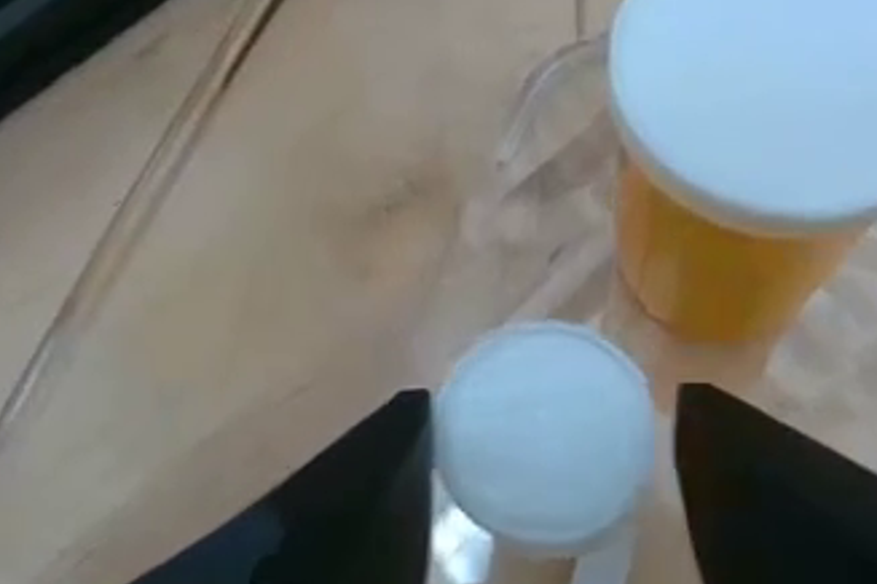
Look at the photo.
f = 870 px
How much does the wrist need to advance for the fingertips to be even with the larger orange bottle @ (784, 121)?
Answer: Approx. 0.5 in
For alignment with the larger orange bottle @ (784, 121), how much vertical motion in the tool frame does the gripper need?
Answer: 1.4 in up
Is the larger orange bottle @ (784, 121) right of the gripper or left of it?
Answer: Right
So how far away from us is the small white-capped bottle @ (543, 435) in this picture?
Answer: Approx. 4.2 in
